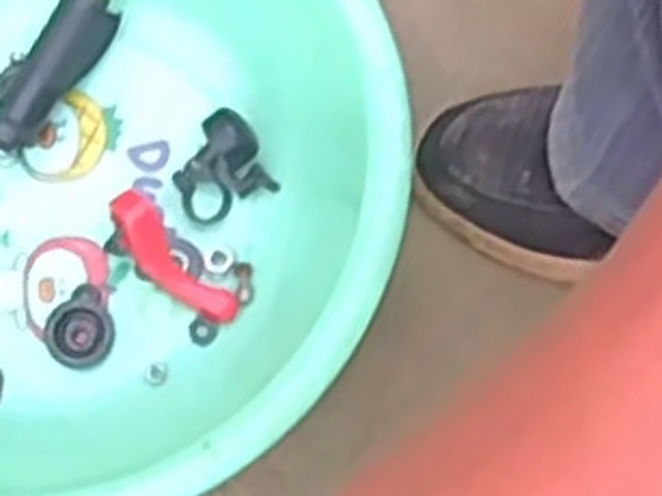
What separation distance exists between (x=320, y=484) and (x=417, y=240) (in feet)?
0.461

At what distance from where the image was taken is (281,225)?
72.6cm

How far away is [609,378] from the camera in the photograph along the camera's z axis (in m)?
0.195

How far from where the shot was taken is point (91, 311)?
708 millimetres

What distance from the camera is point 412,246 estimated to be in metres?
0.727

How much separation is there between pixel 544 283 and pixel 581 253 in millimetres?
33

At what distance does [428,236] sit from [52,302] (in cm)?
20.6

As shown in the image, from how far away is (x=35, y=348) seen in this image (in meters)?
0.702

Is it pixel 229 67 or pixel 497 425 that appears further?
pixel 229 67

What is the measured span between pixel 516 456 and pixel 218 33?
568 mm

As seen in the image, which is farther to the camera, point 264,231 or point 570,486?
point 264,231

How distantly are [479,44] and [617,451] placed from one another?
1.981 ft

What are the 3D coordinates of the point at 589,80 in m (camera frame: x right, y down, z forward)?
(0.113, -0.073, 0.579)

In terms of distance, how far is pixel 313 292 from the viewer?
0.720 meters

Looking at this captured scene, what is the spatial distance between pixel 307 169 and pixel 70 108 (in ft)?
0.453

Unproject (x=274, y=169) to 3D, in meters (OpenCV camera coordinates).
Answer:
(-0.031, -0.044, 0.731)

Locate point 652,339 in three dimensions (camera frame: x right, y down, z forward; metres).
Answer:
(0.047, 0.013, 0.195)

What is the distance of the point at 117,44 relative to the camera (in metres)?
0.743

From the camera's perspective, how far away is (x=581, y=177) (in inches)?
25.05

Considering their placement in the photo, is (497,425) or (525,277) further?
(525,277)

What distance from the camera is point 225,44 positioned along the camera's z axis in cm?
73.6
